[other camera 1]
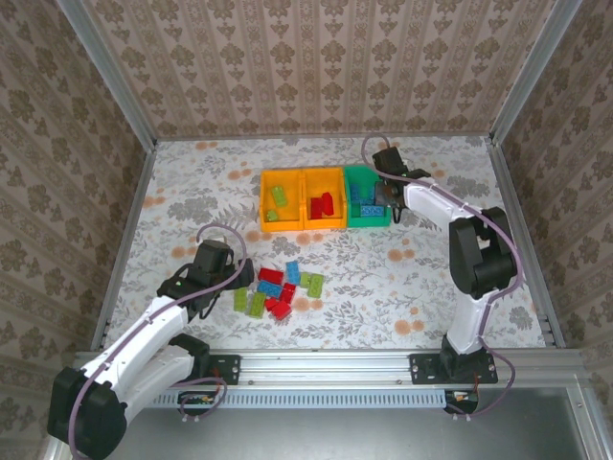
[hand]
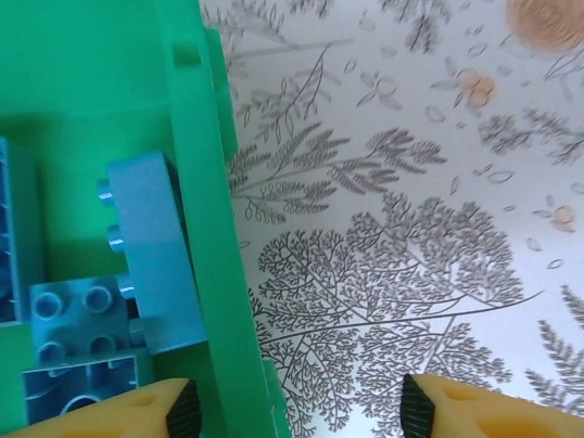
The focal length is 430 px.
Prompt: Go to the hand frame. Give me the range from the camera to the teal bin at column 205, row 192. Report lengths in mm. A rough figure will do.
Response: 90mm

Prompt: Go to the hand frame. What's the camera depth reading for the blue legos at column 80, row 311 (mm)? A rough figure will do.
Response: 140mm

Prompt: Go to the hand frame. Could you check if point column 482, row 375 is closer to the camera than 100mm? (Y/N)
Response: N

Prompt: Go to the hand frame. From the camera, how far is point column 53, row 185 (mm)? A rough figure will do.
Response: 164mm

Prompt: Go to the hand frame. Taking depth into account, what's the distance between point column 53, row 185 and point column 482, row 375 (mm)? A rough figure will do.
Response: 186mm

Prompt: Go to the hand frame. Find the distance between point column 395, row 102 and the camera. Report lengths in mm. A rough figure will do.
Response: 183mm

